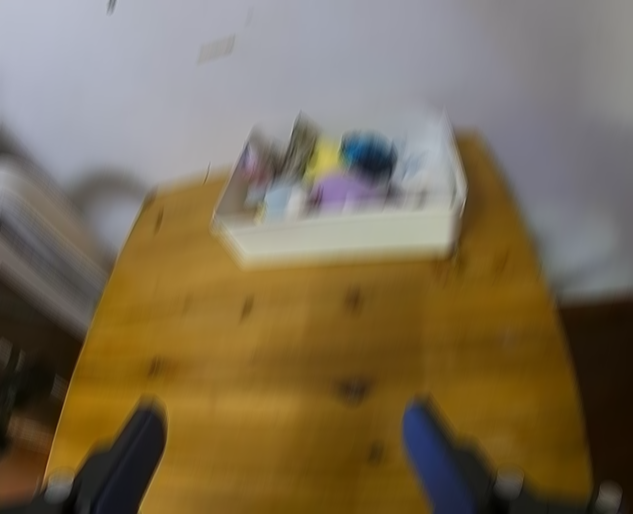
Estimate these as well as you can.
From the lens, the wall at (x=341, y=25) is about 48.9 centimetres away.
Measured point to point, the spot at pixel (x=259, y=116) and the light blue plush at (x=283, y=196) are 20.5 centimetres apart.
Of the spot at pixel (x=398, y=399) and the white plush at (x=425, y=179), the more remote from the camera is the white plush at (x=425, y=179).
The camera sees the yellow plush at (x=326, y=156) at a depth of 52.8 centimetres.
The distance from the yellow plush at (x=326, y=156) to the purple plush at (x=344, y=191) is 10.4 centimetres.
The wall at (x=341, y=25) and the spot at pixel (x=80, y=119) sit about 49.5 centimetres from each other.
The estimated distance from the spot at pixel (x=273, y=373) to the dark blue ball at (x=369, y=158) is 29.7 centimetres.
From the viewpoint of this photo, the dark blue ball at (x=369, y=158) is 49.0 centimetres away.
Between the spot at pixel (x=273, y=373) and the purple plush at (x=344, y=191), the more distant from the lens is the purple plush at (x=344, y=191).
